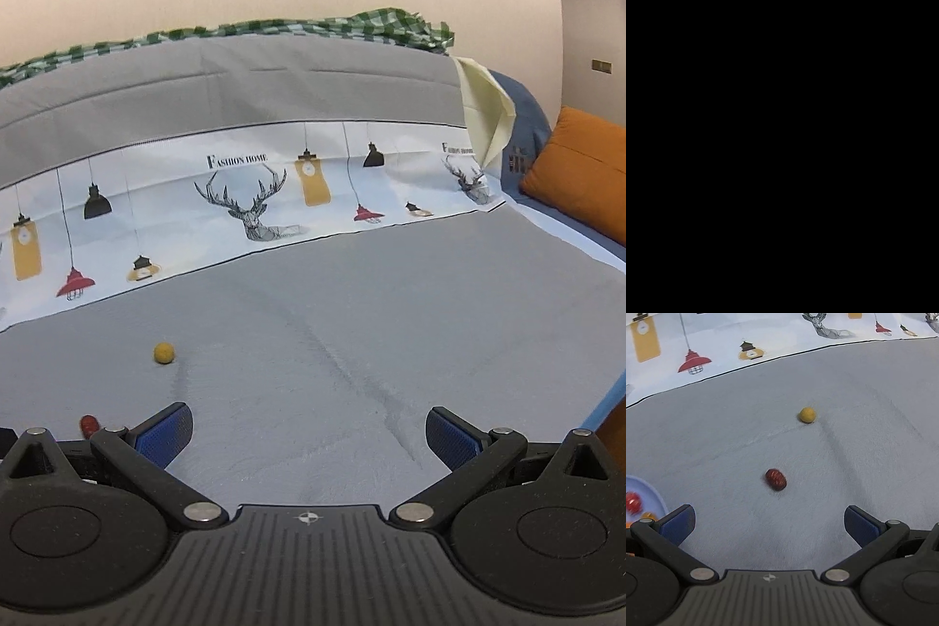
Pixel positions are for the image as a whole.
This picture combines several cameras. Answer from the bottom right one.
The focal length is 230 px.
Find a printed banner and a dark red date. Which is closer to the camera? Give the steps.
Printed banner: at (746, 322), depth ≈ 52.2 cm
Dark red date: at (776, 478), depth ≈ 29.8 cm
Compare the depths: 29.8 < 52.2
Closer to the camera: dark red date
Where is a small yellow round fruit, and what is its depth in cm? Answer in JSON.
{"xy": [806, 414], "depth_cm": 37.4}
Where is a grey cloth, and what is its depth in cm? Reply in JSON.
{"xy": [870, 430], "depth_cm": 36.5}
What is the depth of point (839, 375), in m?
0.464
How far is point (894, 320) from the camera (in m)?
0.665
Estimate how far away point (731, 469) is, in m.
0.324
